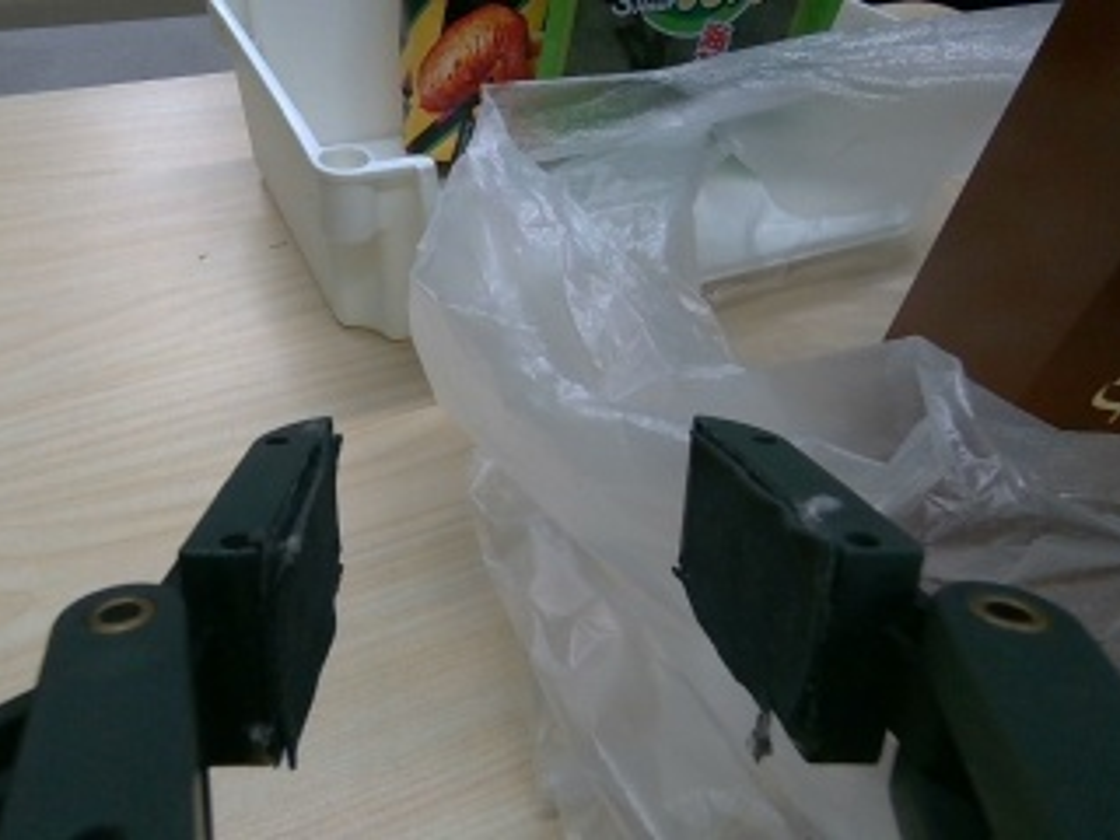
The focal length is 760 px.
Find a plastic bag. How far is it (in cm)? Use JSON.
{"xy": [568, 323], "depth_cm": 16.3}
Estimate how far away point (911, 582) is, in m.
0.07
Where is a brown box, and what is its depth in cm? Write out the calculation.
Position in the image: (1051, 292)
Opposite edges: (1041, 50), (1041, 414)
Size in pixels = 414 - 50 = 364 px
Physical size ~ 5.9 cm
Distance from the camera = focal length * physical size / size in pixels = 760 * 5.9 / 364 = 12.3 cm
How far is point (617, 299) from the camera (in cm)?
16.9
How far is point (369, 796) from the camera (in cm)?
17.8
